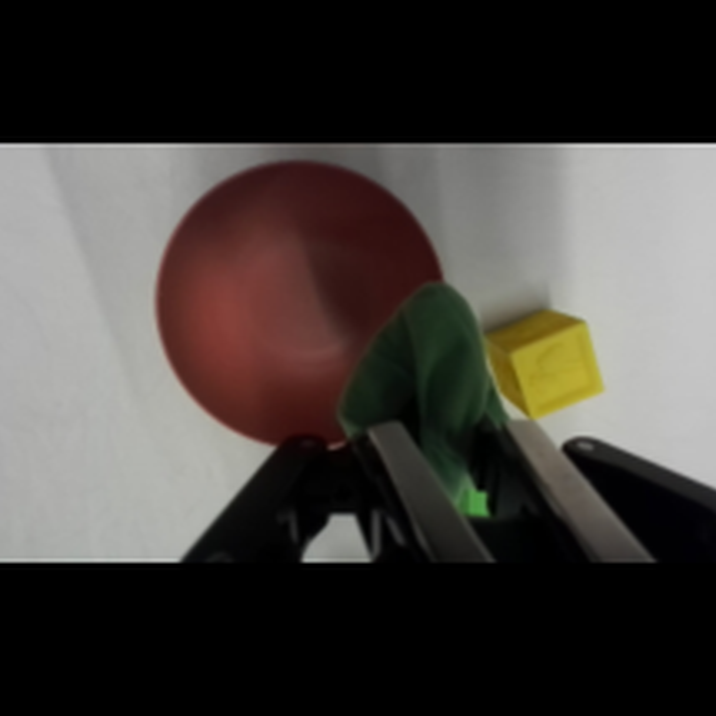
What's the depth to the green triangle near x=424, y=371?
About 0.130 metres.
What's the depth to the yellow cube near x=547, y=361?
About 0.276 metres.
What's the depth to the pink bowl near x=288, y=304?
About 0.297 metres.
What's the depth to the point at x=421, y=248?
About 0.250 metres.
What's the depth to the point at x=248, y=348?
About 0.298 metres.
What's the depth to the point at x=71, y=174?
About 0.269 metres.
